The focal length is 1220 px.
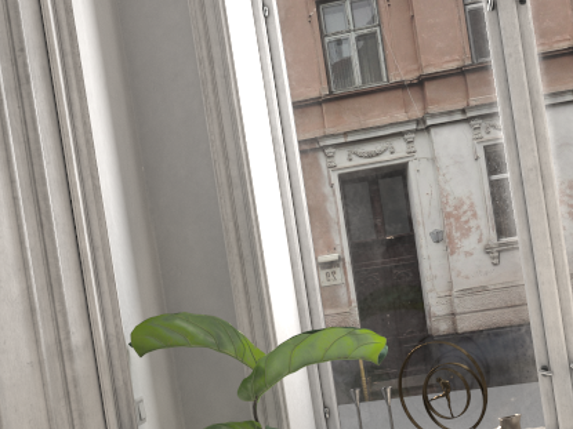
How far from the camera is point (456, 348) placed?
418 centimetres

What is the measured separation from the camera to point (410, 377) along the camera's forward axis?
4450mm

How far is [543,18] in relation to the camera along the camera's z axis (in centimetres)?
437

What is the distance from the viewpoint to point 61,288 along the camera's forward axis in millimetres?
3306

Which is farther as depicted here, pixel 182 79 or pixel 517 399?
pixel 517 399

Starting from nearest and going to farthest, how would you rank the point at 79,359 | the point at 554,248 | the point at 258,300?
the point at 79,359, the point at 258,300, the point at 554,248

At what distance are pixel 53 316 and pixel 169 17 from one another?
1243 millimetres

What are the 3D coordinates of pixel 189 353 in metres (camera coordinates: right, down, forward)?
(-0.32, 0.47, 4.07)

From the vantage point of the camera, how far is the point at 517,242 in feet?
14.4

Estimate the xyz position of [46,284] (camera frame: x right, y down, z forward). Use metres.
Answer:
(-0.65, 0.19, 3.29)

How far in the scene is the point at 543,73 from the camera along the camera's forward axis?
4366 mm

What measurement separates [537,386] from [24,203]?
80.4 inches

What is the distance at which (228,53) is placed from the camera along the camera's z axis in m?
4.04

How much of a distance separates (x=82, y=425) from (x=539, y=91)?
2.05 m

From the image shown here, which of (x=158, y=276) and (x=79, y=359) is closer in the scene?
(x=79, y=359)

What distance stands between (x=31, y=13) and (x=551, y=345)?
7.01ft

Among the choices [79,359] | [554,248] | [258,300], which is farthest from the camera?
[554,248]

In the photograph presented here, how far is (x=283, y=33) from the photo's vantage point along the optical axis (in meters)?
4.53

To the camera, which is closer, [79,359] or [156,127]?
[79,359]

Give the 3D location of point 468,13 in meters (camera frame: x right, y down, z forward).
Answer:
(0.64, -0.71, 4.41)

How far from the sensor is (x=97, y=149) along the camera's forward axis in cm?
366

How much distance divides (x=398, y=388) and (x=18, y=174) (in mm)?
1708

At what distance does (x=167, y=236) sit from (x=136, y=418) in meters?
0.81
